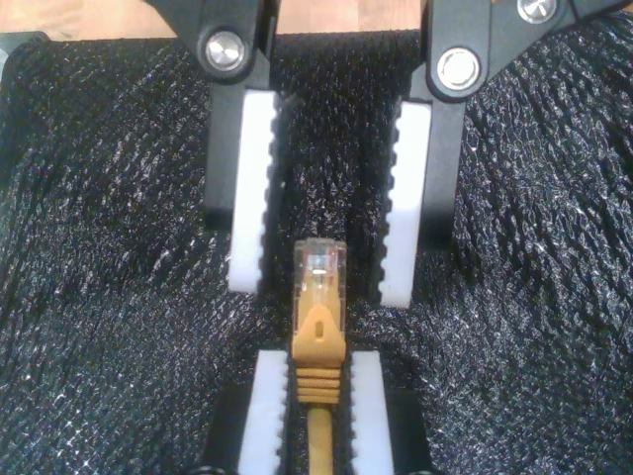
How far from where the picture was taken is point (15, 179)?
42.9 centimetres

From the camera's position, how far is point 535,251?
400 millimetres

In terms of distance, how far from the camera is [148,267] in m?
0.41

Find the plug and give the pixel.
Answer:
(320, 268)

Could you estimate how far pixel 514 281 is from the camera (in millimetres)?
397

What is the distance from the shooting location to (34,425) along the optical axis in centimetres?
39.7

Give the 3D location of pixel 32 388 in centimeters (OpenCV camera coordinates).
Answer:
(-19.3, 10.1, 40.2)

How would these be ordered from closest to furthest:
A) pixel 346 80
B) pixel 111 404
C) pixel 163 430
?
pixel 111 404
pixel 163 430
pixel 346 80

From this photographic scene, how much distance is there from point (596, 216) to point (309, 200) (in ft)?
0.63

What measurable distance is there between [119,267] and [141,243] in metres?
0.02

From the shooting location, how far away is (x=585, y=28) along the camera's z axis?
42.9 cm

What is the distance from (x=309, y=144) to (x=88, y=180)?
156 millimetres

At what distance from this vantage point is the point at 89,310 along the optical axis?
0.41 m

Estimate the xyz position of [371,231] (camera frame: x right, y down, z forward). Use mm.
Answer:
(32, -3, 408)

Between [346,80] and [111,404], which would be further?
[346,80]

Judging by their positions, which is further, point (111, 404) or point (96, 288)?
point (96, 288)

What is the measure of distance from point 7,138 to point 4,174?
0.03 metres

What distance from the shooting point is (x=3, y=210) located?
0.42 meters
